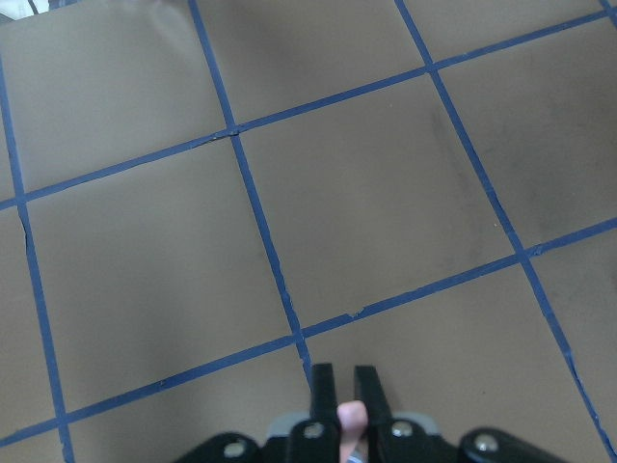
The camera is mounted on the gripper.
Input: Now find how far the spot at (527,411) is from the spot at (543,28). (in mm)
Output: 435 millimetres.
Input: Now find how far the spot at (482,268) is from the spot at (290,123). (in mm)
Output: 260 millimetres.
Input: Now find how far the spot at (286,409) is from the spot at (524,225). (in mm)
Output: 307 millimetres.
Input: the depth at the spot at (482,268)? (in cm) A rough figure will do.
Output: 46 centimetres.
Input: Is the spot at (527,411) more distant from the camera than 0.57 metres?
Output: No.
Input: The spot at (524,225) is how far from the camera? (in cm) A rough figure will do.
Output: 47 centimetres.
